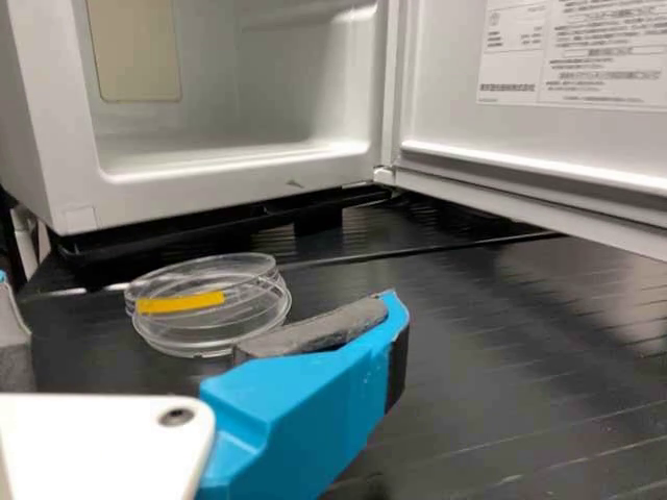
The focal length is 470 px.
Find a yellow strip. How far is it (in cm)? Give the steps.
Position in the image: (147, 306)
Opposite edges: (136, 307), (224, 298)
Apparent size = √((224 - 136)² + (307 - 298)²) = 88 px
Actual size ≈ 4.8 cm
Distance from the camera = focal length · actual size / apparent size = 470 · 4.8 / 88 = 25.6 cm
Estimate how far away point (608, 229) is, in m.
0.296
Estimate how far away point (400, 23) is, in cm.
43.6
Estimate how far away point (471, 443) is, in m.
0.192
